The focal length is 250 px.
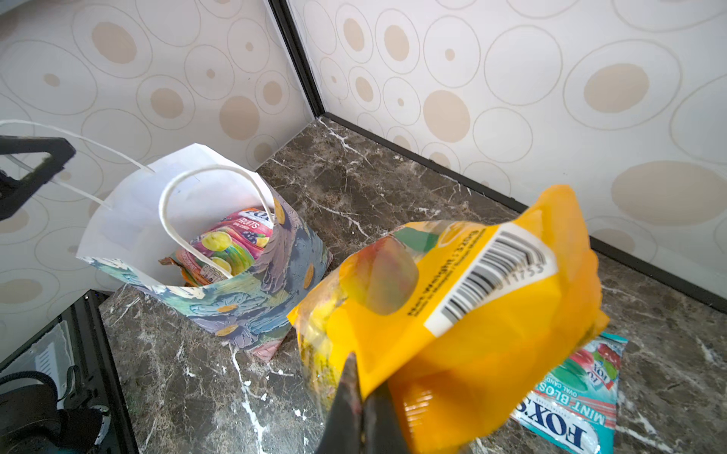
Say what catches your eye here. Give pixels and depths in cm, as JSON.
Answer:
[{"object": "yellow packet", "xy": [471, 314], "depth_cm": 8.1}]

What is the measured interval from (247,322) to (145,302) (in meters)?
0.400

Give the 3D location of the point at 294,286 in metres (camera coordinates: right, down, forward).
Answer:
(-0.091, 0.076, 0.332)

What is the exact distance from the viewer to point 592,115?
0.339m

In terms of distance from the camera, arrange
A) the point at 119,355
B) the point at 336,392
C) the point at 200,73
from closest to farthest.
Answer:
the point at 336,392 < the point at 119,355 < the point at 200,73

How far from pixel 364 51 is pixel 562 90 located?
37.2 cm

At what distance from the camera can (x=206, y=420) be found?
1.330 ft

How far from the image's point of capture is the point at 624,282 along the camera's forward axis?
0.383 meters

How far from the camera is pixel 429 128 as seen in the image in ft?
1.824

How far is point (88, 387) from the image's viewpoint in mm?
465

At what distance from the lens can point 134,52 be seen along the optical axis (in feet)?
1.569

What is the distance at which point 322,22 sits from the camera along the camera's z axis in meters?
0.564

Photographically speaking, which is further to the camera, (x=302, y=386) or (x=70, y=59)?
(x=70, y=59)

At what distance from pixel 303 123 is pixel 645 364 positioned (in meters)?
0.886

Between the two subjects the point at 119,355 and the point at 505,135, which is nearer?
the point at 505,135

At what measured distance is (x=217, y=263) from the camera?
30.5 cm

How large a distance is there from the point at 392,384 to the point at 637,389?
44.3 centimetres

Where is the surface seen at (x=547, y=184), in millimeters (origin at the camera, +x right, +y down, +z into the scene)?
(327, -67, 450)
